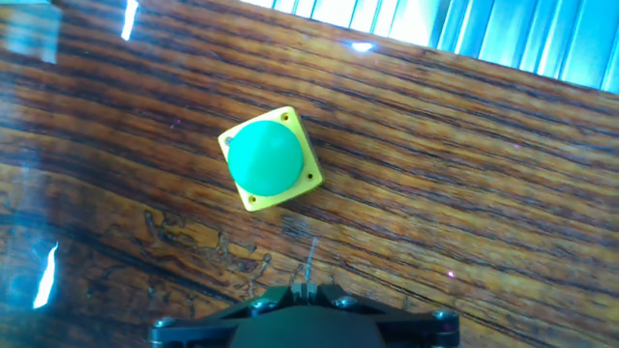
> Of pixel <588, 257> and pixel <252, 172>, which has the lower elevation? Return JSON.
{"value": "pixel <588, 257>"}
